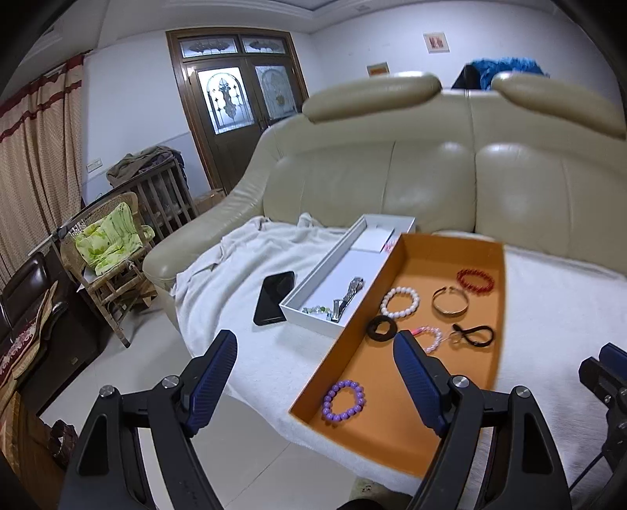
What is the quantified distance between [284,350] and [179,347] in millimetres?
920

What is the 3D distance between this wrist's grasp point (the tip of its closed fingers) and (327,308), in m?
0.277

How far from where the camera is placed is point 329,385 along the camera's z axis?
0.944ft

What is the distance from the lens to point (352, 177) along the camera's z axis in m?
0.646

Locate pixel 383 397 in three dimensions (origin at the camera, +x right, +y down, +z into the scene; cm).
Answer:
(8.8, 15.9, 26.0)

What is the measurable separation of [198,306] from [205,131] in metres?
2.672

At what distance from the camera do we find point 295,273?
1.736 ft

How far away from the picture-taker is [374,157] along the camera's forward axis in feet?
2.039

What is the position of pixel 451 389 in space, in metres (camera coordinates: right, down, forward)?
(0.049, 0.043, 0.067)

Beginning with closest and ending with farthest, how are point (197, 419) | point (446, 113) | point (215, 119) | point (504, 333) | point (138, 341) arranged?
1. point (197, 419)
2. point (504, 333)
3. point (446, 113)
4. point (138, 341)
5. point (215, 119)

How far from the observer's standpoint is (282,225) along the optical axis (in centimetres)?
77.2

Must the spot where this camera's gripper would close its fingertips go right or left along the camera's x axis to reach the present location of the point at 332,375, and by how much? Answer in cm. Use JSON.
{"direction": "right", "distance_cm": 2.6}

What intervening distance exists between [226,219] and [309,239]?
386 mm

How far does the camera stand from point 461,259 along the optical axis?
38.0cm

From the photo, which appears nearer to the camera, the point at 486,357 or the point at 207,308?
the point at 486,357

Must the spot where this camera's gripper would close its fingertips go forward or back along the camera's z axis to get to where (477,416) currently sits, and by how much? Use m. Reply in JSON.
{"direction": "back", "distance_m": 0.079}

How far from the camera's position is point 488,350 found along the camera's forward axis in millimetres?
247

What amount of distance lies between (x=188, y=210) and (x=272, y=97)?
2.381m

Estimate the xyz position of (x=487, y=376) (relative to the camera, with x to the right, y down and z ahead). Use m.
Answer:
(0.220, 0.135, 0.222)

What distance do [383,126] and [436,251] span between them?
0.488m

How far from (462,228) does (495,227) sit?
0.283 feet

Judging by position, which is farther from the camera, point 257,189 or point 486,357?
point 257,189

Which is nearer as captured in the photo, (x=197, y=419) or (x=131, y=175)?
(x=197, y=419)

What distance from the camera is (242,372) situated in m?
0.377

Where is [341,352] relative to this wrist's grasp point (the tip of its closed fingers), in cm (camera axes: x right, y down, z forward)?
(3.8, 7.4, 16.8)

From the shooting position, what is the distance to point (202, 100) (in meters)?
2.128

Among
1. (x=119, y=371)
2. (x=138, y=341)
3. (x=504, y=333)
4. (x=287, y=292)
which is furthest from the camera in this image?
(x=138, y=341)
